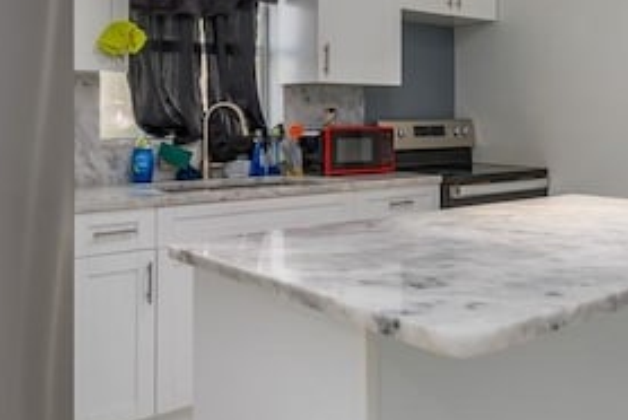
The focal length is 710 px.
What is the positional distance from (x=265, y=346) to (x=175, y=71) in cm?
214

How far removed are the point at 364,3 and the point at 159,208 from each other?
1.55 meters

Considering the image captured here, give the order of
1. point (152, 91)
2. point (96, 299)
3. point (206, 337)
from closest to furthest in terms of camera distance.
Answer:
1. point (206, 337)
2. point (96, 299)
3. point (152, 91)

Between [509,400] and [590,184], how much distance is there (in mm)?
2561

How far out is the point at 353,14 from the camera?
3483 millimetres

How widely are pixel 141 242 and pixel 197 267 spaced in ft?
3.85

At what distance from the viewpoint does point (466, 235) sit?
1.67 m

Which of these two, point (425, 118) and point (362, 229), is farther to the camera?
point (425, 118)

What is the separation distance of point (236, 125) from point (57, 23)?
1.39 meters

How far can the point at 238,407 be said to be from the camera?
1.60 meters

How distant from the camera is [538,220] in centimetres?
187

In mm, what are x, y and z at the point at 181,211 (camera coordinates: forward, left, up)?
(2744, 483, 7)

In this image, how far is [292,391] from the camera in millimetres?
1420

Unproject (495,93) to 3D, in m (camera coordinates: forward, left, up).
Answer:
(4.14, -1.09, 0.70)

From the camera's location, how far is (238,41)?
11.4 ft

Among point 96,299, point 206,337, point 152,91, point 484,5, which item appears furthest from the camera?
point 484,5

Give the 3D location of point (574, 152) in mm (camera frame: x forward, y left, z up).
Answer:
(3745, -1415, 313)

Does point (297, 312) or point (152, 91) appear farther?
point (152, 91)

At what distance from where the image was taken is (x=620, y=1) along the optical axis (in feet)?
11.2

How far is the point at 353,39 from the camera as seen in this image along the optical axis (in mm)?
3503

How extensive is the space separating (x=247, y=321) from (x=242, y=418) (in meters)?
0.21

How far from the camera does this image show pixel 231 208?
288 cm

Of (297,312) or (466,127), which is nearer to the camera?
(297,312)
